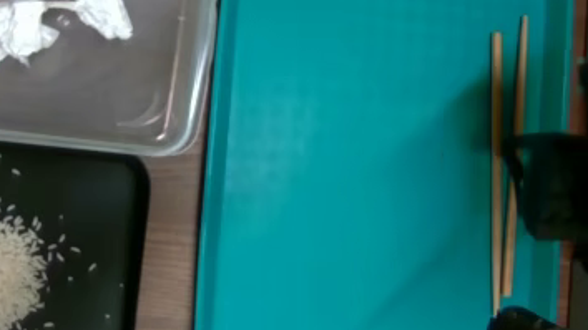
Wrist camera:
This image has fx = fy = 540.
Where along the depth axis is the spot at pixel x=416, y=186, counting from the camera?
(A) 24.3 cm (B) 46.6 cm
B

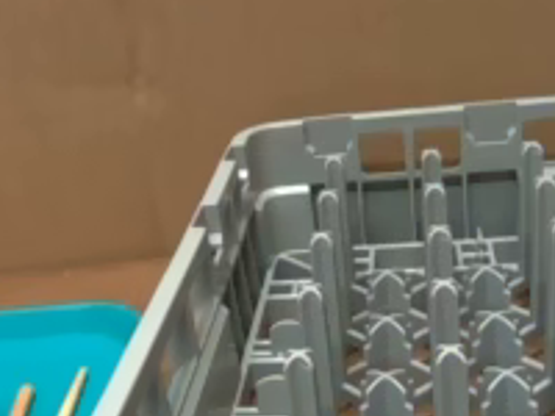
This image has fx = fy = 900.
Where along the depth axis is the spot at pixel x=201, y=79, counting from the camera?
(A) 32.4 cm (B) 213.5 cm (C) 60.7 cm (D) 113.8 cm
C

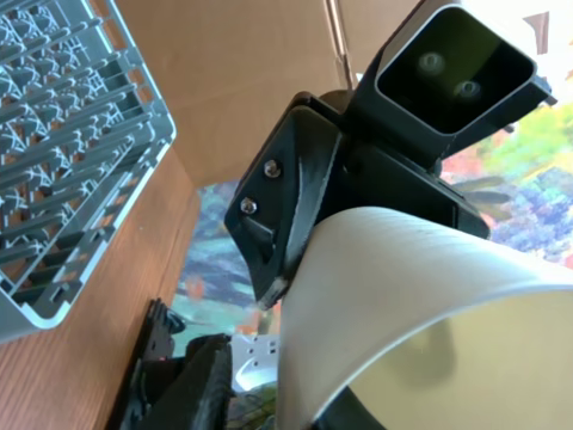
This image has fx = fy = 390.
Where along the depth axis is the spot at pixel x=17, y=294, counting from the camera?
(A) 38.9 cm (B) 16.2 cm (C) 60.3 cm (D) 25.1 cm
A

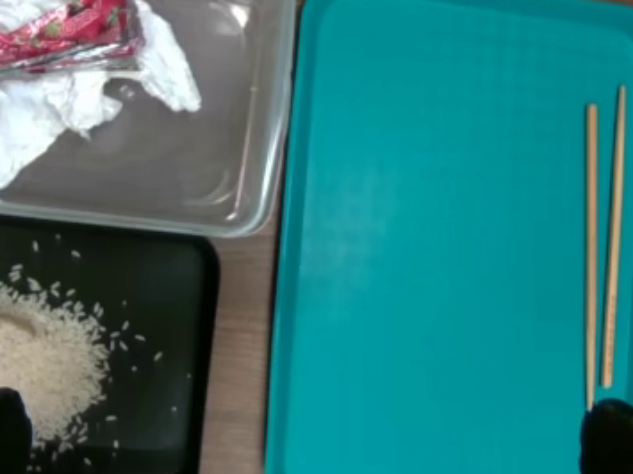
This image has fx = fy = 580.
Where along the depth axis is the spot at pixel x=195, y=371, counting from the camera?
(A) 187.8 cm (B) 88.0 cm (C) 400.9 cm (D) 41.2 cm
D

